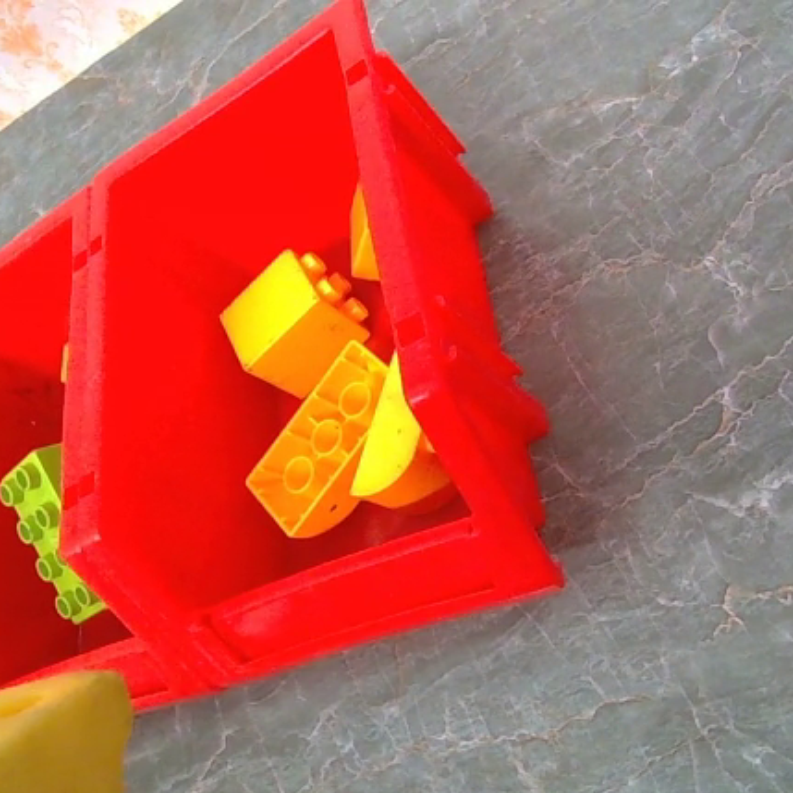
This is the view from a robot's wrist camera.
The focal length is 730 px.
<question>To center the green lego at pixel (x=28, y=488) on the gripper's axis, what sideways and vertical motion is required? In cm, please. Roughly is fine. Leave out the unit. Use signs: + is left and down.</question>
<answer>+17, +6</answer>
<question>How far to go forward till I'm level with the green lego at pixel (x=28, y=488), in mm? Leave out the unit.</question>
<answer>157</answer>
